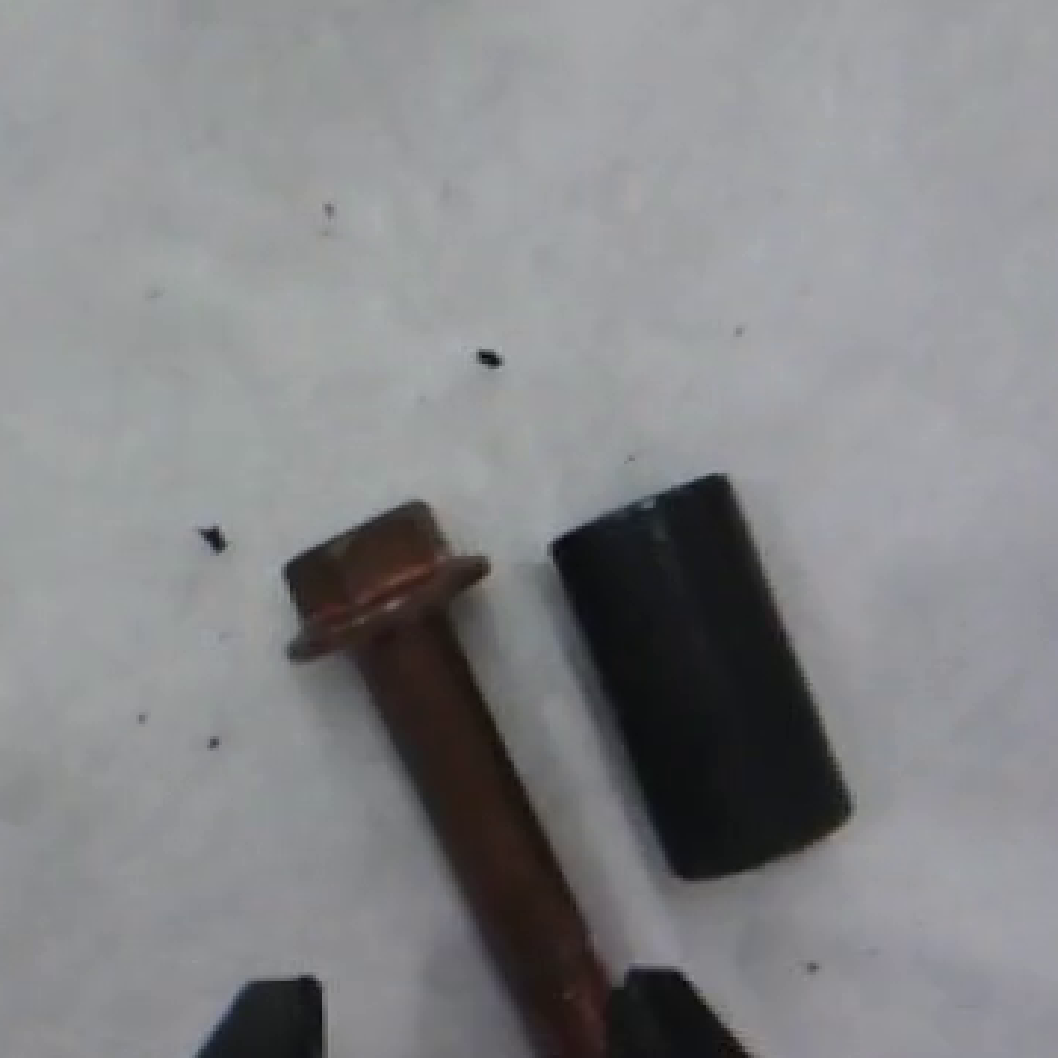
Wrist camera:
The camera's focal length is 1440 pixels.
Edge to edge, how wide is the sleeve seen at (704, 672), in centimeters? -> approx. 1.7 cm
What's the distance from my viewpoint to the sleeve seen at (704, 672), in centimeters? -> approx. 12.8 cm
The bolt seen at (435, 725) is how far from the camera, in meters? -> approx. 0.130 m
